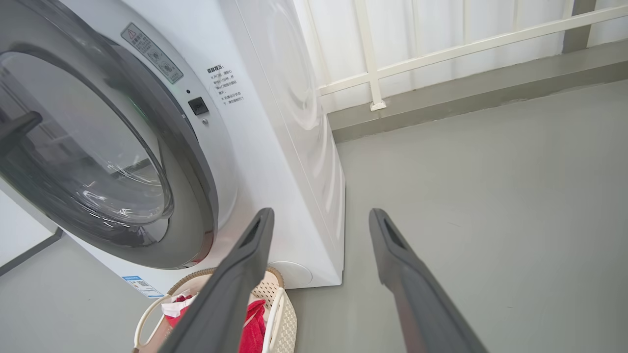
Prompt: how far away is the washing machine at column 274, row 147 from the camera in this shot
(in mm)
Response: about 353mm

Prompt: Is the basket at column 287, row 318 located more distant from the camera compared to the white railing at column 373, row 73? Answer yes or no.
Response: no

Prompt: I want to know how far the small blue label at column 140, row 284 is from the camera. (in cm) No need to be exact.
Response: about 68cm

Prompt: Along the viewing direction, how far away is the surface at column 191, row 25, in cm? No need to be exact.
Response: about 27cm

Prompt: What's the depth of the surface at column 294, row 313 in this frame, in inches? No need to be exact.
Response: about 20in

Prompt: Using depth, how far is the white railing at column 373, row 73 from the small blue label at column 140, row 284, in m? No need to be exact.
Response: about 1.23m

